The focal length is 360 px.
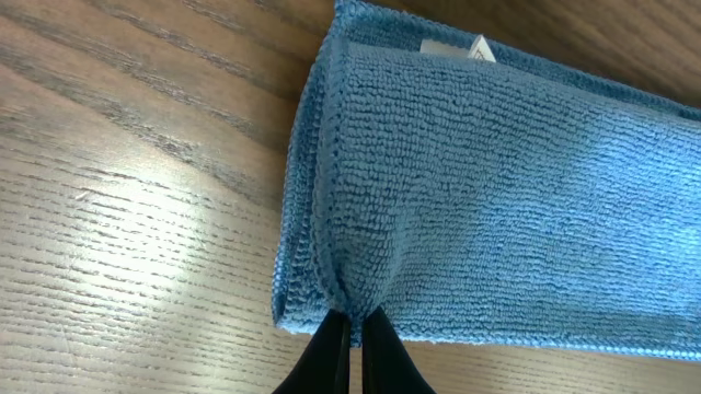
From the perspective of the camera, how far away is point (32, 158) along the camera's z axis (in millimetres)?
104

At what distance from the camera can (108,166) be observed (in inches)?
4.29

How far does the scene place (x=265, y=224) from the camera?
0.125 m

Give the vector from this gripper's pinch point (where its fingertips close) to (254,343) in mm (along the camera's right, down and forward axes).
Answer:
(-38, 24, 45)

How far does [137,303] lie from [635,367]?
253 millimetres

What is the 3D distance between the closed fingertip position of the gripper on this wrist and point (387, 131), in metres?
0.054

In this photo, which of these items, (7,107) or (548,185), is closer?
(7,107)

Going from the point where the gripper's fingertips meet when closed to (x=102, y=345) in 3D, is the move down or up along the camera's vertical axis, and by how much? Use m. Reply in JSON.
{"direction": "down", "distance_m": 0.020}

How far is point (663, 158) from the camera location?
0.440 feet

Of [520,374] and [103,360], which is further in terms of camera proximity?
[520,374]

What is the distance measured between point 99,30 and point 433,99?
9.6 cm

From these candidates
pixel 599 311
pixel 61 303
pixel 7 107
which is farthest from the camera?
pixel 599 311

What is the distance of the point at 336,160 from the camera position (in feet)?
0.314

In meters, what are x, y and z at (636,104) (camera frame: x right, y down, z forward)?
(0.108, -0.035, 0.134)

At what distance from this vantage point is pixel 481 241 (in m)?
0.127

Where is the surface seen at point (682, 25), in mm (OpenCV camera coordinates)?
(125, -66, 135)

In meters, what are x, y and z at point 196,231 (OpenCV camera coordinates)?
(-0.054, 0.012, 0.121)

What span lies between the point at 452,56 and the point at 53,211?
134 millimetres

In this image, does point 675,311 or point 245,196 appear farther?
point 675,311

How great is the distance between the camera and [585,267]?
142 mm

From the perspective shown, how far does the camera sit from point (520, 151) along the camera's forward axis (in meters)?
0.120

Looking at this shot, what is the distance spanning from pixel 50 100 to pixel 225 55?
50 millimetres

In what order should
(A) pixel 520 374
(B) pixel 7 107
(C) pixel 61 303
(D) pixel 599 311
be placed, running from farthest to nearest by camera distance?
1. (A) pixel 520 374
2. (D) pixel 599 311
3. (C) pixel 61 303
4. (B) pixel 7 107

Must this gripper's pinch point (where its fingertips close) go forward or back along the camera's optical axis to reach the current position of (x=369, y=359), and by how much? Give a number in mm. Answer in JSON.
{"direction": "back", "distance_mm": 27}

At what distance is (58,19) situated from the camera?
3.72 inches

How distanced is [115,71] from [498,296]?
14.8cm

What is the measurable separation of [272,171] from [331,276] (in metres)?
0.046
